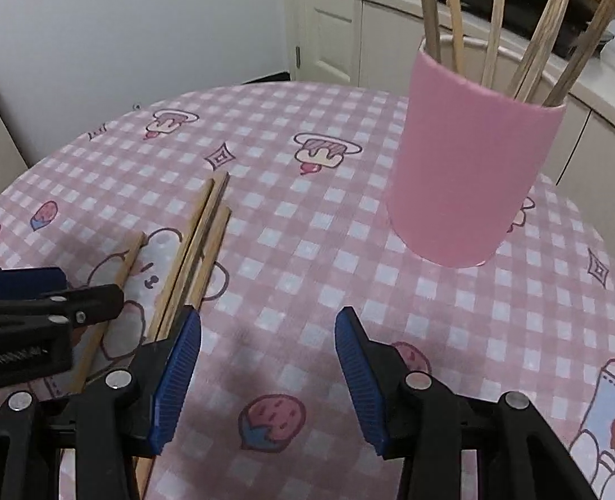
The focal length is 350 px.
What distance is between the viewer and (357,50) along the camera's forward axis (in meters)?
0.512

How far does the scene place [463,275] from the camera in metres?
0.188

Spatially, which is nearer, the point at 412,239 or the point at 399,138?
the point at 412,239

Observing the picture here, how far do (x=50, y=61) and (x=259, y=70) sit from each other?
996mm

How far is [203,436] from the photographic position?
13.4 cm

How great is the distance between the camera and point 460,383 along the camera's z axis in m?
0.149

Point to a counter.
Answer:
(605, 76)

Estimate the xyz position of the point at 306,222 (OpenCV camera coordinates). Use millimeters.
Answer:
(-1, -17, 211)

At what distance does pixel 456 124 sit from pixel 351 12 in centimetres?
125.6

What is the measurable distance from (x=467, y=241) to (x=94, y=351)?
8.15 inches

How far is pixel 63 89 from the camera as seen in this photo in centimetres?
106.2

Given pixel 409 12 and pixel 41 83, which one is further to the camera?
pixel 41 83

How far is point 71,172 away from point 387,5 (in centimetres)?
46.7

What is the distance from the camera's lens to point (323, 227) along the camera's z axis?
0.209m

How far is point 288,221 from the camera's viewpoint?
0.212m

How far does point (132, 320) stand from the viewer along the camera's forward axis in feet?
0.551

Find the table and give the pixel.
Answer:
(569,367)

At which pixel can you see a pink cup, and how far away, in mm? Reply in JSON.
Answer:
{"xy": [473, 166], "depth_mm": 139}

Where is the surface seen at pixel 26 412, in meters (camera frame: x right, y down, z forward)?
(-0.062, 0.039, 0.053)
